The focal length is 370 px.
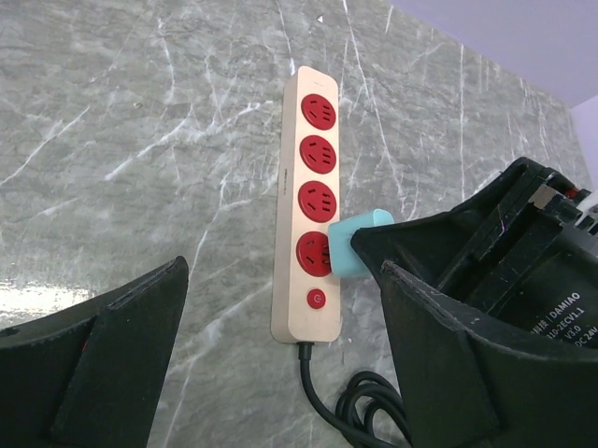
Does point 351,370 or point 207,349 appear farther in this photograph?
point 351,370

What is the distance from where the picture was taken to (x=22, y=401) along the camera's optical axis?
62mm

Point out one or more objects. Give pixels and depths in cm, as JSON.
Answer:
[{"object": "red socket", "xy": [313, 253], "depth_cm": 28.3}, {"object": "beige power strip", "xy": [291, 233], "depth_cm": 28.2}]

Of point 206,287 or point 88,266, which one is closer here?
point 88,266

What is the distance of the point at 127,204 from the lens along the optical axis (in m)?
0.26

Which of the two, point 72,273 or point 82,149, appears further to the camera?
point 82,149

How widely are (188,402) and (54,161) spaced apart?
182 mm

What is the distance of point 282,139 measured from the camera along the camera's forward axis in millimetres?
332

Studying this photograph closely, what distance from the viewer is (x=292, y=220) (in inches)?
11.27

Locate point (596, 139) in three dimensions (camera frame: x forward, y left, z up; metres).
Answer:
(0.706, -0.583, 0.170)

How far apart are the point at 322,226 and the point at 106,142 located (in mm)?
173

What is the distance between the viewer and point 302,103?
1.070 ft

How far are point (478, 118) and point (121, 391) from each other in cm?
57.6

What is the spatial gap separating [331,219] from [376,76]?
233mm

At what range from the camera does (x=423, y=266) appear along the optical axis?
20.3cm

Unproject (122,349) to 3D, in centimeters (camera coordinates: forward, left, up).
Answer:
(9.6, 4.6, -3.2)

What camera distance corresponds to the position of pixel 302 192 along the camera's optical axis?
0.970 feet

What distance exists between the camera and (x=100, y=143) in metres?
0.26
